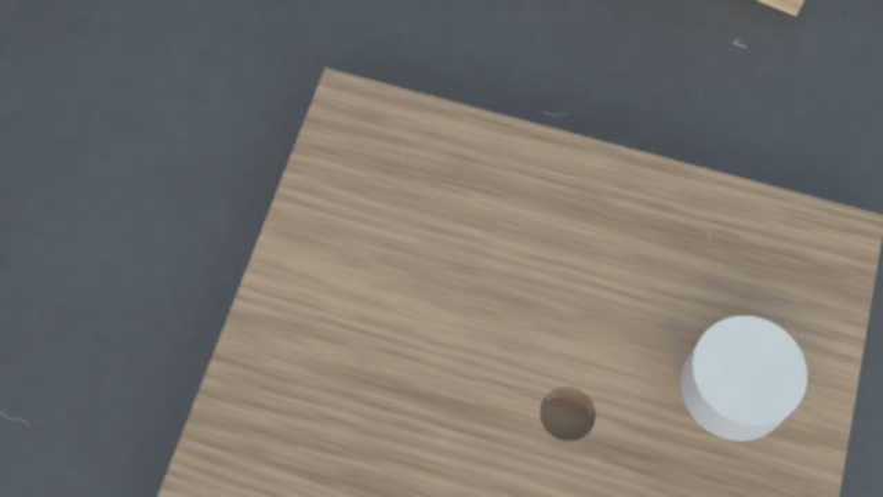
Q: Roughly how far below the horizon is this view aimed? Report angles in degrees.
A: 67
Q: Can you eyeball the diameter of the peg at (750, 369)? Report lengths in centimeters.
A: 3
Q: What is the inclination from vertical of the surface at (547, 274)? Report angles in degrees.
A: 90
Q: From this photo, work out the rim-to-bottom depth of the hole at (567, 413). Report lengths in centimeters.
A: 1
